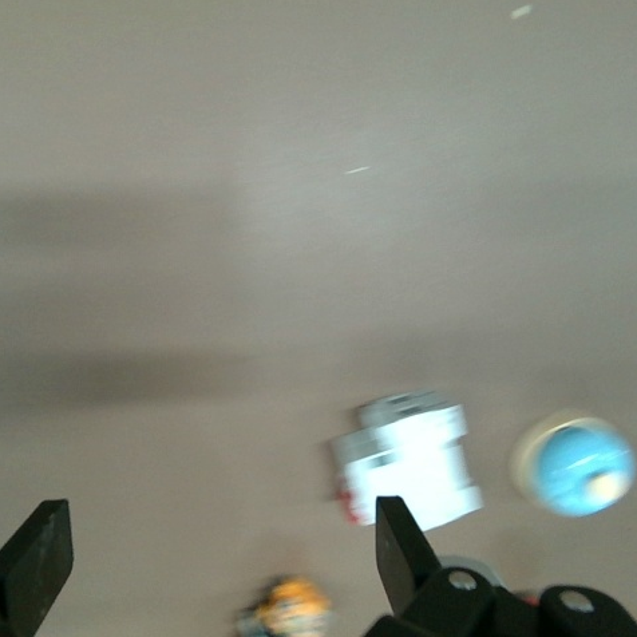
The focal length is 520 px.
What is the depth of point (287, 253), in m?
0.308
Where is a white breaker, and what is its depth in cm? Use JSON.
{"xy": [411, 463], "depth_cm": 30.6}
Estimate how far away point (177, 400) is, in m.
0.318
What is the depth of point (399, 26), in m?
0.288
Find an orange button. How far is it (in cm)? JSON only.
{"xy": [288, 609], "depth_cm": 33.0}
